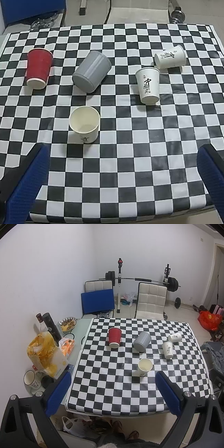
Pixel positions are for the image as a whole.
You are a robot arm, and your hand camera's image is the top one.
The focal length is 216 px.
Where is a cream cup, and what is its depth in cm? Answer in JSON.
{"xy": [83, 124], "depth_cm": 50.5}
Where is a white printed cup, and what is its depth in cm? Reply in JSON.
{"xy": [148, 84], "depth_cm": 60.4}
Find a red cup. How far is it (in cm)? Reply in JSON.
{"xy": [37, 69], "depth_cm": 62.5}
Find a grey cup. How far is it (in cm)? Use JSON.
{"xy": [91, 72], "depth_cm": 61.1}
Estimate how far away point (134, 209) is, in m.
0.458
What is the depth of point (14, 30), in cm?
131.1
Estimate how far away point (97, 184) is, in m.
0.494
